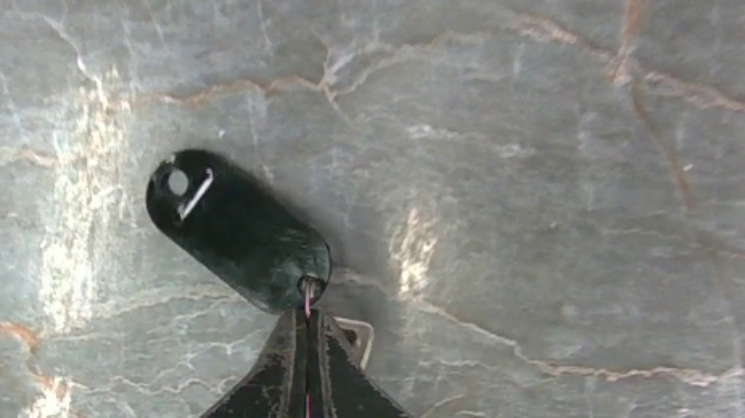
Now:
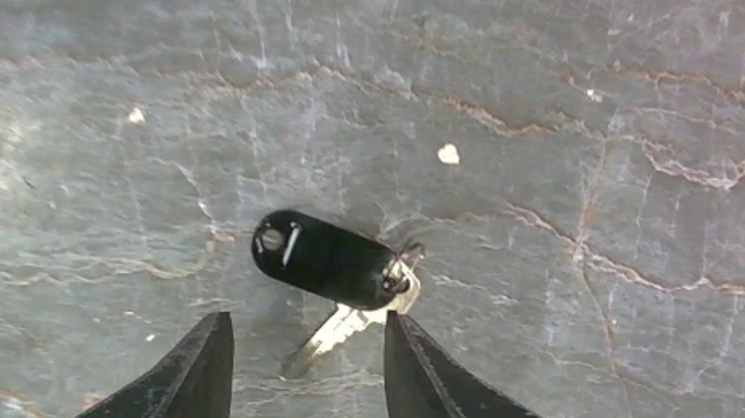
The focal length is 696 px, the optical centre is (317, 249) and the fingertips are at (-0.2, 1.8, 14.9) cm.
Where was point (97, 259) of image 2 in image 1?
out of view
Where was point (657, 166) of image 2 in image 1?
out of view
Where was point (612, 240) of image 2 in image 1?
[675, 48]
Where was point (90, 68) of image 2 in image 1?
out of view
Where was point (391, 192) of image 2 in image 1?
[334, 16]
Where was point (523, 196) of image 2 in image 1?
out of view
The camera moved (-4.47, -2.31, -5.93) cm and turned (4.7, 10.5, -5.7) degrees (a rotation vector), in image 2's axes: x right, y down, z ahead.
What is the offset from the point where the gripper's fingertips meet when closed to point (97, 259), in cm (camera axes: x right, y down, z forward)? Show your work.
Same point in image 1: out of view, so can't triangulate
Estimated depth ≈ 20.6 cm
Right of the camera = (x − centre x) × depth / focal length = (97 − 317) × 20.6 / 696 = -6.5 cm
Down from the camera = (y − centre y) × depth / focal length = (259 − 249) × 20.6 / 696 = 0.3 cm
From the fingertips = (right, down, depth) − fingertips = (-6.5, 0.3, 20.6) − (-0.2, 1.8, 14.9) = (-6.3, -1.5, 5.7) cm
Between the fingers? no
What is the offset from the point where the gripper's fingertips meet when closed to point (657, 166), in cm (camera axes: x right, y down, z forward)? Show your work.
Same point in image 1: out of view, so can't triangulate
Estimated depth ≈ 23.8 cm
Right of the camera = (x − centre x) × depth / focal length = (657 − 317) × 23.8 / 696 = 11.6 cm
Down from the camera = (y − centre y) × depth / focal length = (166 − 249) × 23.8 / 696 = -2.8 cm
From the fingertips = (right, down, depth) − fingertips = (11.6, -2.8, 23.8) − (-0.2, 1.8, 14.9) = (11.8, -4.6, 8.9) cm
Between the fingers? no
